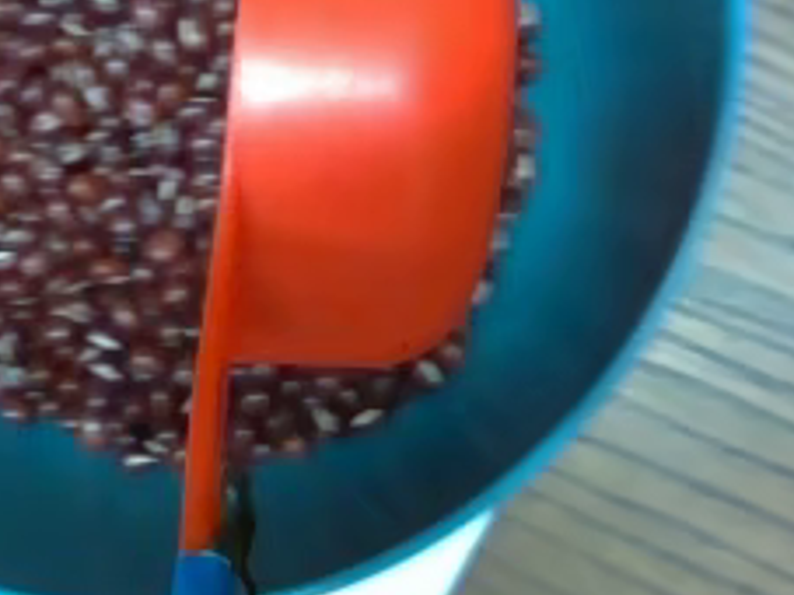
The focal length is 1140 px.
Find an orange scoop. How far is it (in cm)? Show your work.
Location: (369, 103)
Edges: (223, 194), (490, 226)
Apparent span = sqrt((490 - 223)^2 + (226 - 194)^2) = 269 px
Actual span ≈ 2.9 cm
Depth = focal length * actual span / apparent span = 1140 * 2.9 / 269 = 12.3 cm
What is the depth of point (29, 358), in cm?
20.7
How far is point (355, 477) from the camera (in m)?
0.184
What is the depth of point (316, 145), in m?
0.113
